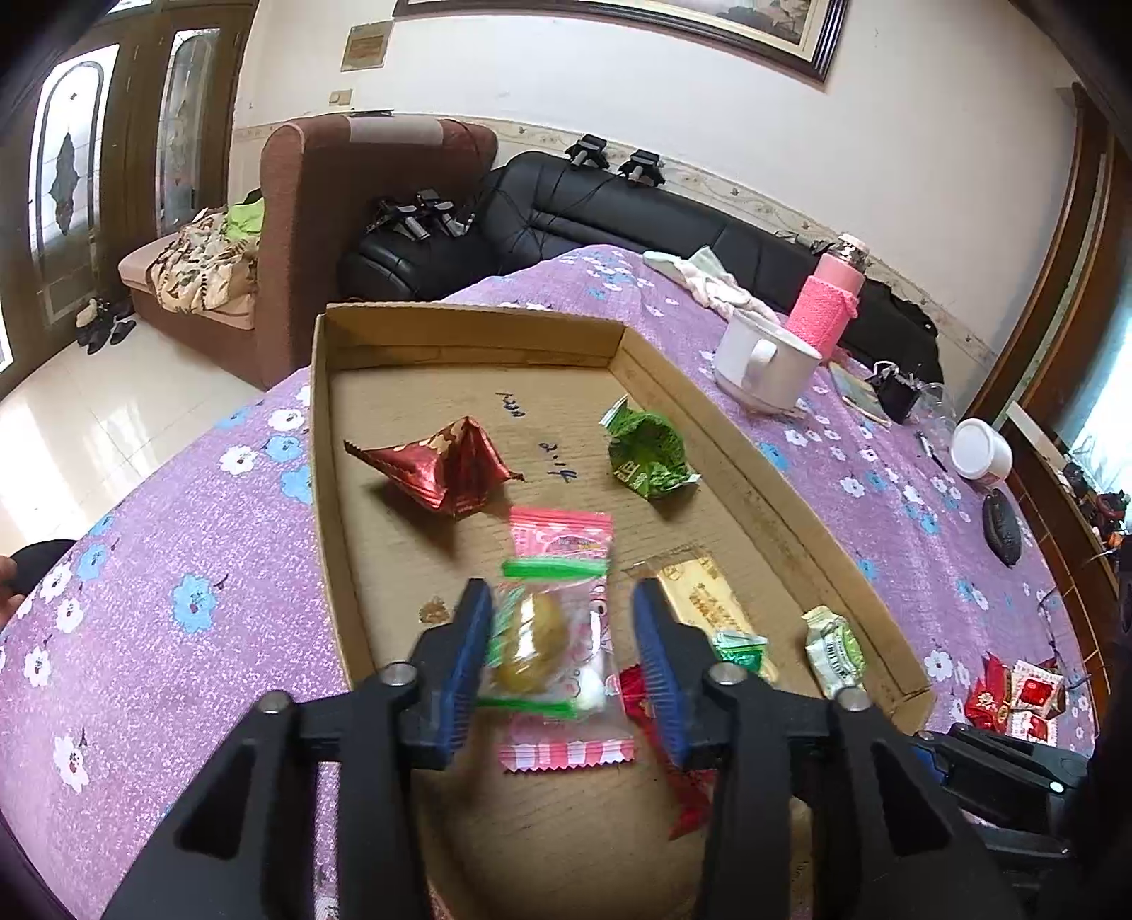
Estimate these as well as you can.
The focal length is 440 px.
If the image were rotated 90 degrees clockwise, would the red foil packet at <439, 466> be below or above the yellow biscuit bar?
above

If fog creeps into the image from the bottom edge, which of the green packet at <648, 456> or the yellow biscuit bar is swallowed first?
the yellow biscuit bar

To swap the places of the pale green candy at <835, 648> and the pink-striped sweet, which way in the image must the pink-striped sweet move, left or right?
right

